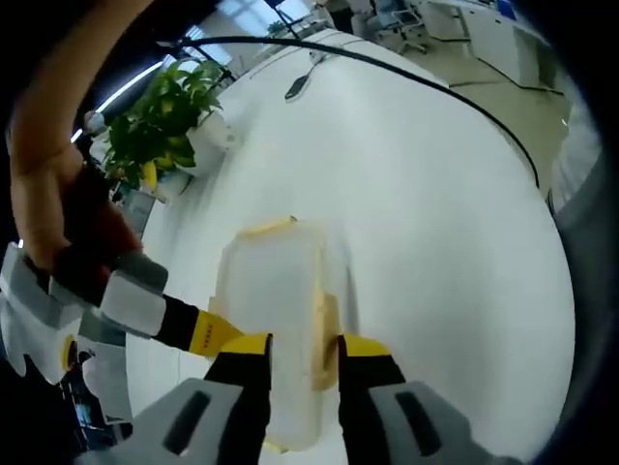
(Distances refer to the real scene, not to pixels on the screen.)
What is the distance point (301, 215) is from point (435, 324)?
192 mm

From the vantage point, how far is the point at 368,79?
1.004 feet

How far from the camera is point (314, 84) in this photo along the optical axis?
1.317 feet

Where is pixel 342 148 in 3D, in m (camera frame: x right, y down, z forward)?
(0.051, -0.127, 0.260)

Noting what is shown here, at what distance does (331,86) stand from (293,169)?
25.2cm

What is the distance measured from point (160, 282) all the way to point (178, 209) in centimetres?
55.4

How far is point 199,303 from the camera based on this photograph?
0.301 metres

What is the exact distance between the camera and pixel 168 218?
0.567 m

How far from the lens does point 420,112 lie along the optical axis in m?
0.215

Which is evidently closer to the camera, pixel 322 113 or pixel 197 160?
pixel 322 113

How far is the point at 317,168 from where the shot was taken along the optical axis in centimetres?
27.0

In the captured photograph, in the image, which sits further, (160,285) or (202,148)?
(202,148)

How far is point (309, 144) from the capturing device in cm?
30.2

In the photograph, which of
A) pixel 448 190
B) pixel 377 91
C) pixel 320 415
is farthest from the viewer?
pixel 377 91

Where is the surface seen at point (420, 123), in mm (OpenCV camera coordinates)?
(153, -156, 209)

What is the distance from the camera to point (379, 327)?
0.515 feet

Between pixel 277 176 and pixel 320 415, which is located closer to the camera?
pixel 320 415

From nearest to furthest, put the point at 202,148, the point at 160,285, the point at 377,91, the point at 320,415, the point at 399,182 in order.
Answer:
the point at 160,285 < the point at 320,415 < the point at 399,182 < the point at 377,91 < the point at 202,148

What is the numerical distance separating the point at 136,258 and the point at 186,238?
0.378 m

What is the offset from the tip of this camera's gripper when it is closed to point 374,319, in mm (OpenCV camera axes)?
(63, 19, 38)

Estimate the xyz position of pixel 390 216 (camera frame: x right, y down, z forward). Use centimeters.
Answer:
(8.4, -2.4, 19.1)

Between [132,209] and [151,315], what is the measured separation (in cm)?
265.7

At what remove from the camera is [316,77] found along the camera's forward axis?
42.1 centimetres

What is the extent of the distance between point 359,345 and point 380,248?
11.1 centimetres

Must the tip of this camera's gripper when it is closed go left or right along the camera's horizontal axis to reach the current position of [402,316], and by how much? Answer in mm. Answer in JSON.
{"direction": "right", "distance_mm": 85}

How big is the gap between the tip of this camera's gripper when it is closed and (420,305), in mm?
101

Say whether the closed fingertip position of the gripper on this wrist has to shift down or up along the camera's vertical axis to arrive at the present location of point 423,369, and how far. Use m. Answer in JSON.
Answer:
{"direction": "down", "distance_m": 0.055}
